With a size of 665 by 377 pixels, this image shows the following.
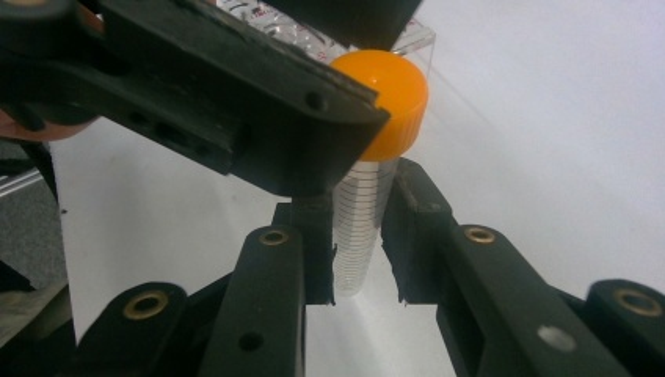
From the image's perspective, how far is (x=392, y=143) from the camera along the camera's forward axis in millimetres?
66

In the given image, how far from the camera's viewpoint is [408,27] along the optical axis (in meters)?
0.164

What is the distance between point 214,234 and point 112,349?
15.0 cm

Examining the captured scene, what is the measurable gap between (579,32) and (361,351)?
0.908ft

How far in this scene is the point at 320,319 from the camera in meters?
0.167

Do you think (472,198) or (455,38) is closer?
(472,198)

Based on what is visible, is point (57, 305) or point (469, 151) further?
point (57, 305)

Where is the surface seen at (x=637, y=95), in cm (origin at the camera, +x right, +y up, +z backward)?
(19.9, 6.1, -22.0)

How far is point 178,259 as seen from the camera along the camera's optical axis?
189mm

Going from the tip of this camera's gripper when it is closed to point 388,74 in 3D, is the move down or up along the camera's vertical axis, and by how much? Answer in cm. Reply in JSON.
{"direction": "up", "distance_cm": 2.7}

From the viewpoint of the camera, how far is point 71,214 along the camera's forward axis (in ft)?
0.690

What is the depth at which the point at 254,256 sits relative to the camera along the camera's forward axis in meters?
0.066

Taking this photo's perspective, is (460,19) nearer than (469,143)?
No

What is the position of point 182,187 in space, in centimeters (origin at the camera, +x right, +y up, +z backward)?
(-9.4, 0.0, -21.4)

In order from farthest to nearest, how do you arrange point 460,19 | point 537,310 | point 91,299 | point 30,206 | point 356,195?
point 30,206, point 460,19, point 91,299, point 356,195, point 537,310

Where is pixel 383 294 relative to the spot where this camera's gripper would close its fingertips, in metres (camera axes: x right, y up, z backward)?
(0.017, -0.047, -0.059)

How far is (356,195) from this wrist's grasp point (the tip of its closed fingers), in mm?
32

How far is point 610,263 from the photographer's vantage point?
0.553 feet

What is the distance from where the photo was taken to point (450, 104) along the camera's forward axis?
23.0 centimetres

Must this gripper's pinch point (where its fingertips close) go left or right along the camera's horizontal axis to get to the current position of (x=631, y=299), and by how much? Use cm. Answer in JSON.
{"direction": "right", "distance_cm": 4.4}

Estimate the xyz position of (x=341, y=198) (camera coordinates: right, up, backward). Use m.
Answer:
(0.002, -0.003, -0.083)

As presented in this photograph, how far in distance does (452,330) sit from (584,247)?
0.145m

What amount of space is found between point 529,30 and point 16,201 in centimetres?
136.1

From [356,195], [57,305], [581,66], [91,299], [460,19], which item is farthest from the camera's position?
[57,305]

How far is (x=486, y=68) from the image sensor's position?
0.244 meters

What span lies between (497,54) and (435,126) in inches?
3.38
